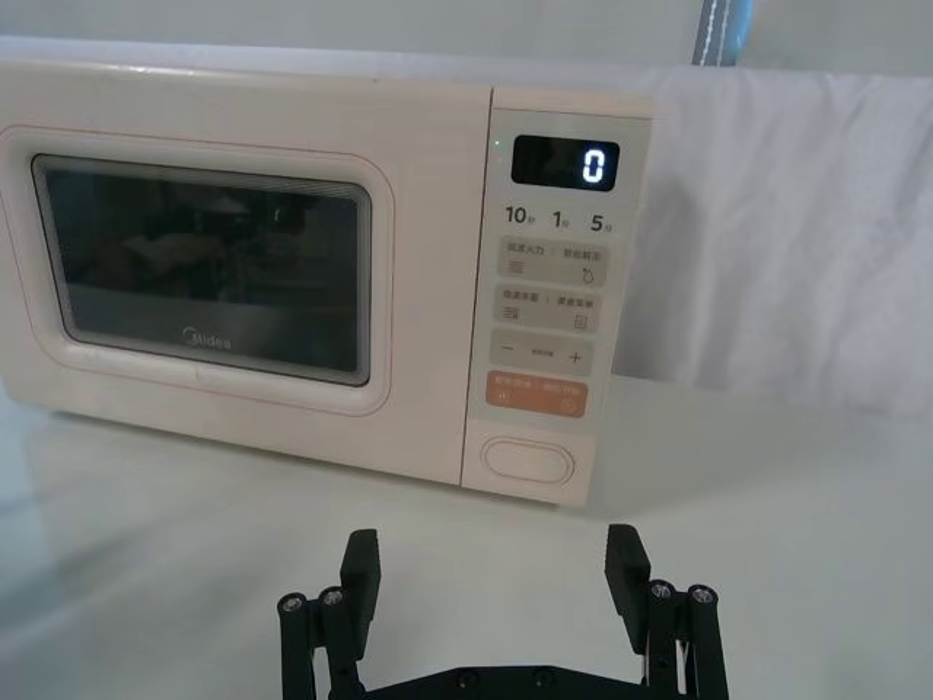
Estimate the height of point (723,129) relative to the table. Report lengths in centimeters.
24.0
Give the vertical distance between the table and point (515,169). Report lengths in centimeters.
21.3
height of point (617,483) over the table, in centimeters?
0.0
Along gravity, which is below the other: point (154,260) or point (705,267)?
point (705,267)
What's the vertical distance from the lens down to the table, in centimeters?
24.1
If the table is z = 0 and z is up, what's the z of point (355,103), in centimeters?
23.7
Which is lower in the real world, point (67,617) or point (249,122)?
point (67,617)
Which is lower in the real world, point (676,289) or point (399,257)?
point (676,289)
